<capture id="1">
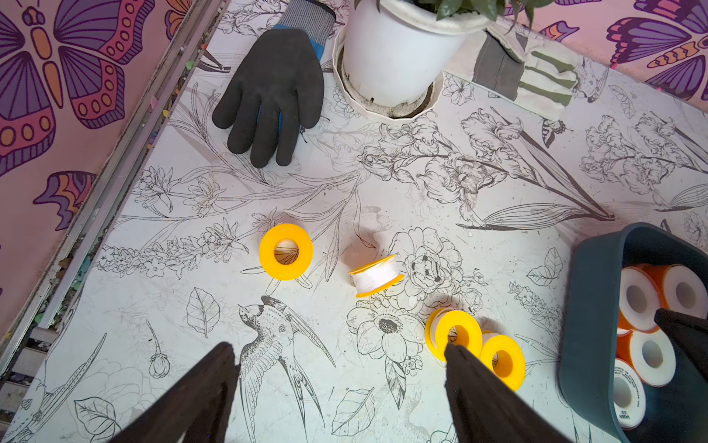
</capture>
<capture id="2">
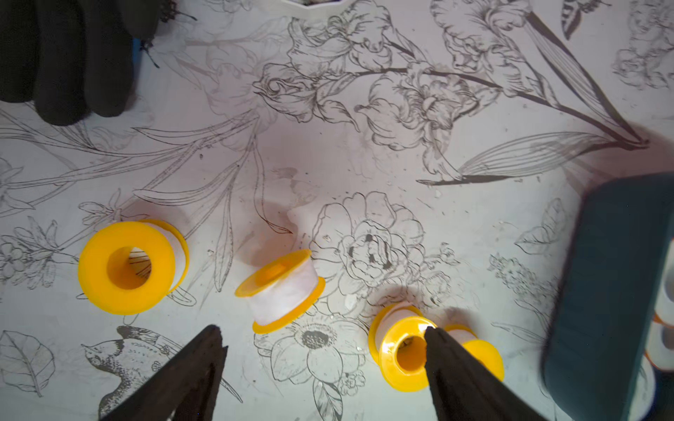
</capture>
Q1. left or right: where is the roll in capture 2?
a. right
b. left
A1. b

